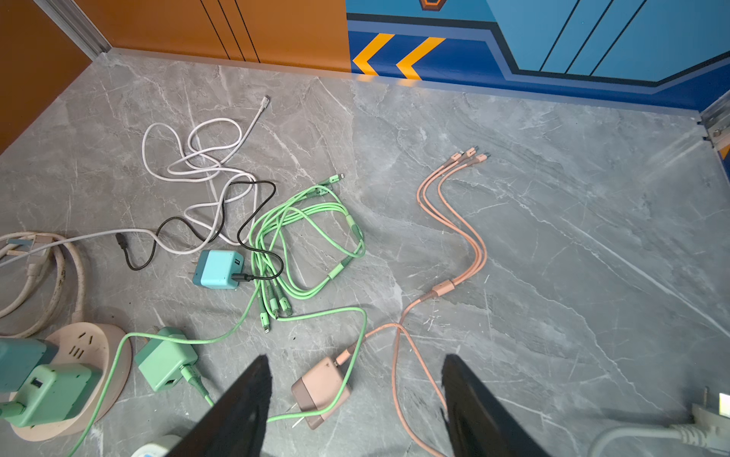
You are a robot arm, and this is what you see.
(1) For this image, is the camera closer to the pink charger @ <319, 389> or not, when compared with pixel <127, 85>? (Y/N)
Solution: Y
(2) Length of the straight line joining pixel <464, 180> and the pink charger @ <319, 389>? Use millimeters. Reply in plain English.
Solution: approx 298 mm
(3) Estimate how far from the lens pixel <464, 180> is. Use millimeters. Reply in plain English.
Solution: Depth: 358 mm.
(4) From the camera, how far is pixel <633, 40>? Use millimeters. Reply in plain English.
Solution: That's 355 mm.
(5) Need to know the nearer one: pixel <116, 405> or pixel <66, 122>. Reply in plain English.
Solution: That would be pixel <116, 405>.
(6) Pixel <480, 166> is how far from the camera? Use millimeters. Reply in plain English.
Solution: Looks like 364 mm.
